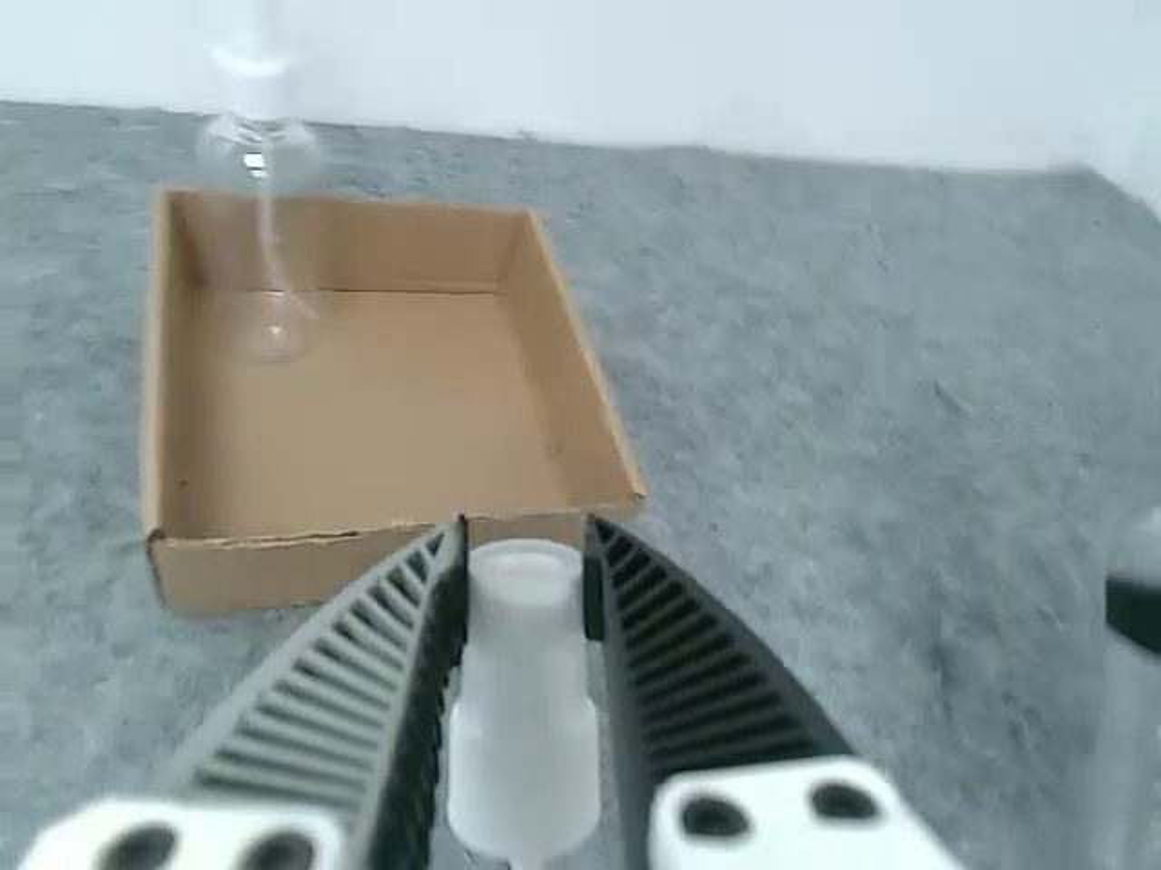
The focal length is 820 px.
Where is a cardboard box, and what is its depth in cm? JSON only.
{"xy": [448, 394], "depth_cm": 37.0}
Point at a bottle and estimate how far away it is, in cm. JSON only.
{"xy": [260, 158], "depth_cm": 27.2}
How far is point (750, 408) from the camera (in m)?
0.419
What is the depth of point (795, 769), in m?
0.079
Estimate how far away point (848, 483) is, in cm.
40.1
